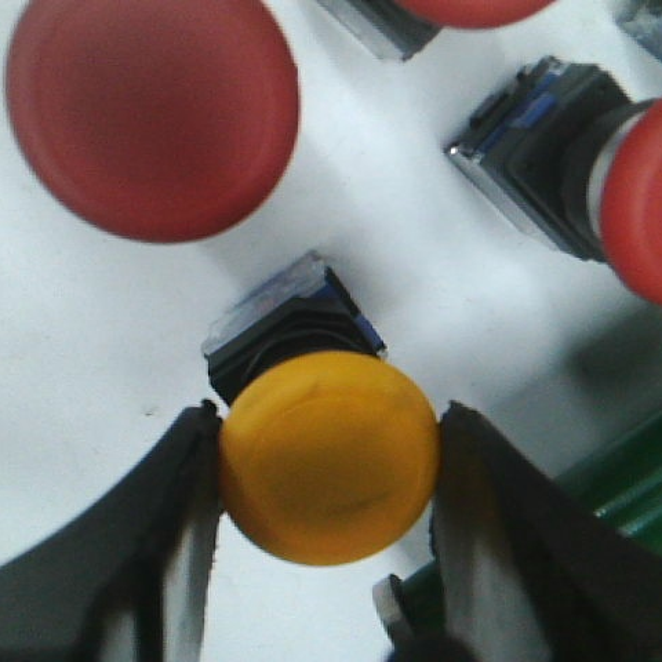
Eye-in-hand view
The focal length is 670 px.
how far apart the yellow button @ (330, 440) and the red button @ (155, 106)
2.3 in.
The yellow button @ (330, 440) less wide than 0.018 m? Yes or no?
No.
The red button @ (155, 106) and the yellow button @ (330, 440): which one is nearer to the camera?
The red button.
